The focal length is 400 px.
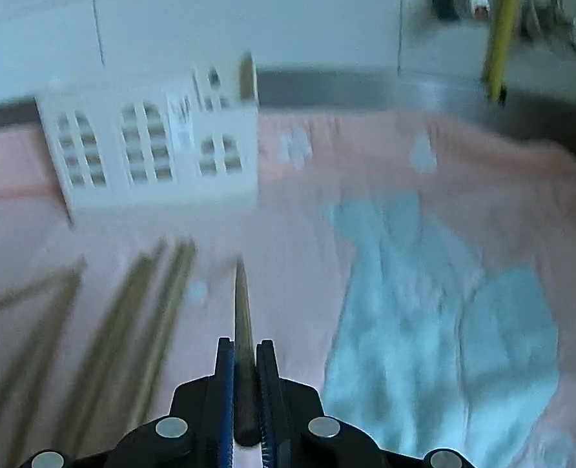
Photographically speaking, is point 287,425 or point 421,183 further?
point 421,183

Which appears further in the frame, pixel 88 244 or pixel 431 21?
pixel 431 21

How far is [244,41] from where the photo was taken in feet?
1.29

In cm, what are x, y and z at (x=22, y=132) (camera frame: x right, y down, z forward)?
(-30.8, -12.6, 38.2)

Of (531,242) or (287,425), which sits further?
(531,242)

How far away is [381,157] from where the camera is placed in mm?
431

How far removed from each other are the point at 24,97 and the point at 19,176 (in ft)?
0.34

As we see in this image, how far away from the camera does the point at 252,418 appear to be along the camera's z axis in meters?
0.09

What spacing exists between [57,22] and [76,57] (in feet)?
0.17

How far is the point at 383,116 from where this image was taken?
413 mm

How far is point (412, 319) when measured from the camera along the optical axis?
27.0cm

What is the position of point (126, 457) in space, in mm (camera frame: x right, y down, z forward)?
(-31, 44, 64)

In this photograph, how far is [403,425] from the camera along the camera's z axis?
0.20 metres

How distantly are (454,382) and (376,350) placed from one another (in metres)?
0.06

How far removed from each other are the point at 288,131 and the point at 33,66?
319 mm

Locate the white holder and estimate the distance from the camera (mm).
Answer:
(150,149), 320 mm

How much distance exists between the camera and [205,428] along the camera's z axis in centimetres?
7.7

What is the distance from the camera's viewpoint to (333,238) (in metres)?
0.35
